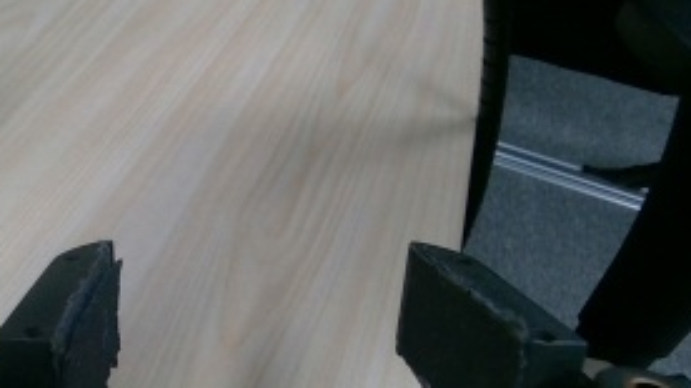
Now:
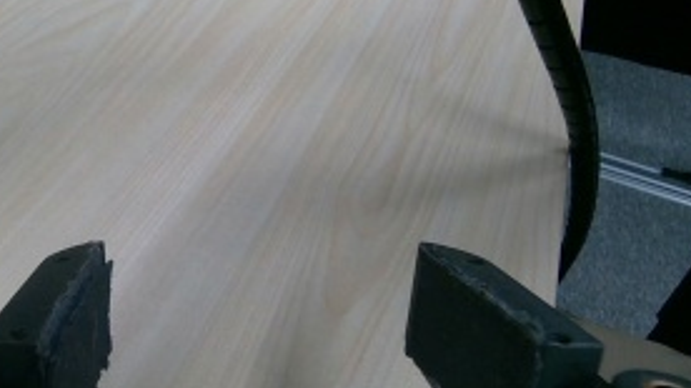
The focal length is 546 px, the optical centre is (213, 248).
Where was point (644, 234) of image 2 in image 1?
[568, 228]
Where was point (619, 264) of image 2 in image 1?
[546, 258]
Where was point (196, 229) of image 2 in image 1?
hidden
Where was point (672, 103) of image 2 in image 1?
[590, 104]
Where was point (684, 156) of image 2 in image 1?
[602, 153]
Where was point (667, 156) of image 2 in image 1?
[586, 154]
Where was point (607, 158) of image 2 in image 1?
[531, 156]
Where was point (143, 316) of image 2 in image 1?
hidden
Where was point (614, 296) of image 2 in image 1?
[542, 289]
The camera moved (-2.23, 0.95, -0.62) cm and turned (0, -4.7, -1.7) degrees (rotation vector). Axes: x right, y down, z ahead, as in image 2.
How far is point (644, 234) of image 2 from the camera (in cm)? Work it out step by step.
In image 1: (568, 228)
Lens distortion: small
Corrected for the turn = (568, 228) rotated by (0, 4.7, 1.7) degrees = (636, 239)
Shift in x = 636 - 644 = -8 px, too small to triangulate
Depth by eye ≈ 103.3 cm
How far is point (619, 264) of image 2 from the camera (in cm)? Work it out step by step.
In image 1: (546, 258)
Lens distortion: small
Corrected for the turn = (546, 258) rotated by (0, 4.7, 1.7) degrees = (610, 270)
Shift in x = 610 - 619 = -9 px, too small to triangulate
Depth by eye ≈ 98.7 cm
